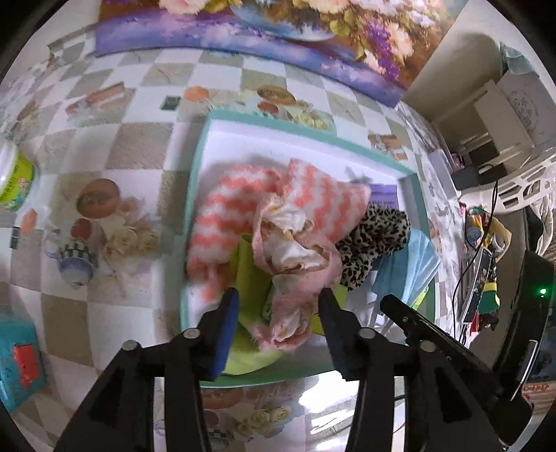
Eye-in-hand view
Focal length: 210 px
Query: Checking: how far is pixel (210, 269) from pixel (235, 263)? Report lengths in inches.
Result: 0.8 in
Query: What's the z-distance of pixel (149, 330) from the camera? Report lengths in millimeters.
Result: 140 mm
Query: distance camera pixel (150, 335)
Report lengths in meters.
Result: 0.140 m
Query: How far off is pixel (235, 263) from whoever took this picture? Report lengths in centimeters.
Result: 15.1 cm
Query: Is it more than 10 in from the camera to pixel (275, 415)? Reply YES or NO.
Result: NO
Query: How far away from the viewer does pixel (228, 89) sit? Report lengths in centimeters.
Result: 21.4 cm
